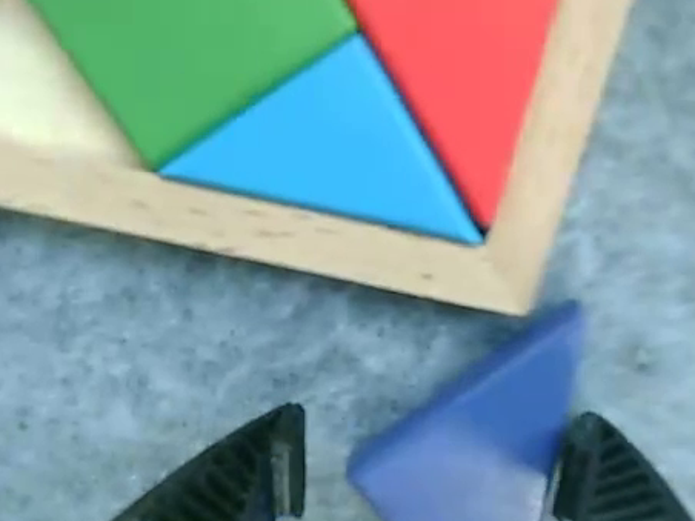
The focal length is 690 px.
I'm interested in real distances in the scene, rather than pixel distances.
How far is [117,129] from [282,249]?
0.030m

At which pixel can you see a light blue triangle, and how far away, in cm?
[332, 143], 9.8 cm

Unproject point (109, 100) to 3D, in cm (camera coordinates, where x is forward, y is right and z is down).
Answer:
(9.7, -3.3, -2.2)

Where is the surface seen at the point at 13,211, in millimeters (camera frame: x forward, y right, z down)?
(112, -53, -8)

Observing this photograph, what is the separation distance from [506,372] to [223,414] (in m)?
0.049

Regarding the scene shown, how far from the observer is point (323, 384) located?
0.388ft

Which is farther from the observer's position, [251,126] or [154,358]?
[154,358]

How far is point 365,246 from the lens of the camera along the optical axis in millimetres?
103

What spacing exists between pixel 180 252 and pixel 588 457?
70mm

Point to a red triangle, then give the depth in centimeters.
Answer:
(457, 34), 9.3 centimeters

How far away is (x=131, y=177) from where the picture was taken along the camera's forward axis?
102mm

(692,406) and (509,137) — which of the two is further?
(692,406)

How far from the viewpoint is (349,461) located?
0.119 metres

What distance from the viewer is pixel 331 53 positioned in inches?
3.72

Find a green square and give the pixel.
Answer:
[172,34]

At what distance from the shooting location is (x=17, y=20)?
0.101 m

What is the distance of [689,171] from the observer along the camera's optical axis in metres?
0.106

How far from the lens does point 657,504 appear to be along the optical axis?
0.299 feet

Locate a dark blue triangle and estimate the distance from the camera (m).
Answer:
(478, 464), 0.112 m

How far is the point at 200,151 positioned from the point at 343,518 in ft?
0.233
